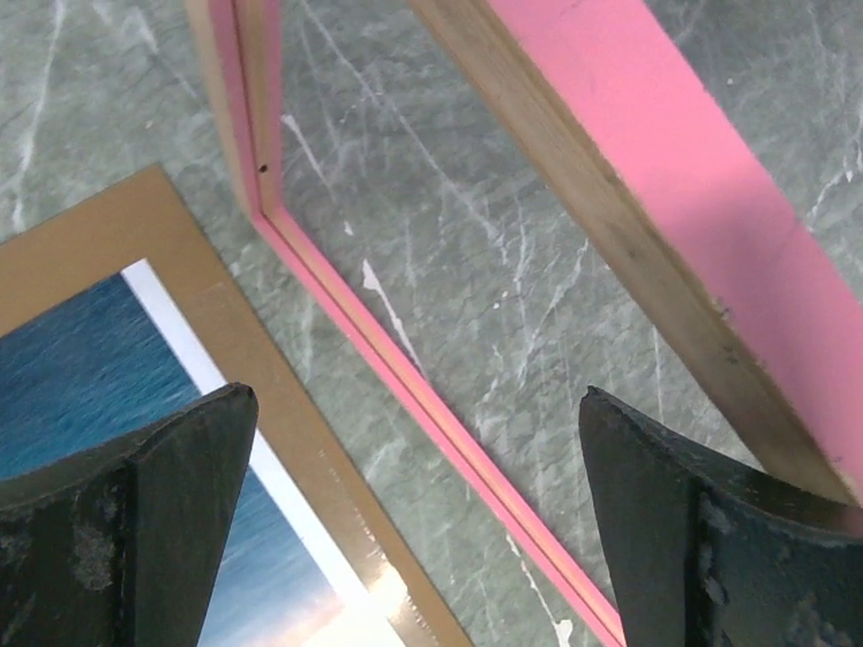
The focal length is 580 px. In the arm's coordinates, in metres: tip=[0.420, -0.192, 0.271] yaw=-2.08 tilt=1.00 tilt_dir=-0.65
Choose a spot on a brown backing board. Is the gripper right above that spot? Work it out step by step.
Brown backing board: pixel (131, 225)
Spot straight below the gripper: (349, 389)
Offset right in the picture ≈ -0.141 m
Offset up in the picture ≈ 0.101 m
Picture right, in the arm's axes = (cos(yaw), sin(yaw)) = (cos(-2.08), sin(-2.08)) = (-0.487, -0.873)
Picture up, in the arm's axes = (-sin(yaw), cos(yaw)) = (0.873, -0.487)
Move = offset right × picture right + offset up × picture up = -0.141 × (-0.487, -0.873) + 0.101 × (0.873, -0.487) = (0.157, 0.074) m
New position = tip + move = (0.420, -0.192) + (0.157, 0.074) = (0.577, -0.118) m
Distance to move = √(0.157² + 0.074²) = 0.174 m
Lined up (within 0.02 m)? 0.174 ≥ 0.02, so no
